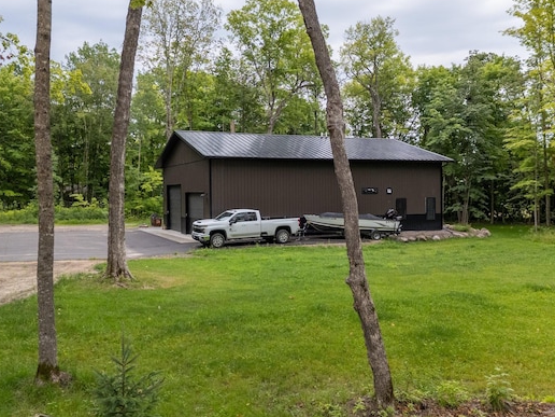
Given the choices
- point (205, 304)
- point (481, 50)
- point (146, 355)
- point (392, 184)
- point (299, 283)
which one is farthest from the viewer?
point (481, 50)

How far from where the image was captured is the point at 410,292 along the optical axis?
792cm

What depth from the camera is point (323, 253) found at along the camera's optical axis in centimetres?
1406

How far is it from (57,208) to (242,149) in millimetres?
16540

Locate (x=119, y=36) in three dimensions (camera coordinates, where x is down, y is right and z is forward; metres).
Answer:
(-4.57, -4.18, 11.69)

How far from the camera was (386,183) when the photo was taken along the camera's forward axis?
22023 mm

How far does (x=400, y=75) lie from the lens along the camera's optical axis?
114 feet

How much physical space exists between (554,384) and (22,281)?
8.99 meters

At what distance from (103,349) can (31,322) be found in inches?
64.5

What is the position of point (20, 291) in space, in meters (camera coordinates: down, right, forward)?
(1.49, -4.63, 8.02)

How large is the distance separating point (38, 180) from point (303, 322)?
3.66 m

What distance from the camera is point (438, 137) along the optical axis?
90.3 ft

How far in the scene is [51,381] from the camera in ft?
12.9

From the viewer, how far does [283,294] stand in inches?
307

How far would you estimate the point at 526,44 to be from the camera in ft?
64.1

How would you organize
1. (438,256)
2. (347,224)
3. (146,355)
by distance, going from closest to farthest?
(347,224)
(146,355)
(438,256)

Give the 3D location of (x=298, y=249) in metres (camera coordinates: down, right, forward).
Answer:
(1.38, 0.70, 15.44)

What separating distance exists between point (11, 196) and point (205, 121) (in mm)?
15537

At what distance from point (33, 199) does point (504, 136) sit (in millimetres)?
31248

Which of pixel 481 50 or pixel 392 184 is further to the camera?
pixel 481 50

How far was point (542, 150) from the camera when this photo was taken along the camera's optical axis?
2438 centimetres

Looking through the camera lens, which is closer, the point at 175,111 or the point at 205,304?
the point at 205,304

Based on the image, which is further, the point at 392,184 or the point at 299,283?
the point at 392,184
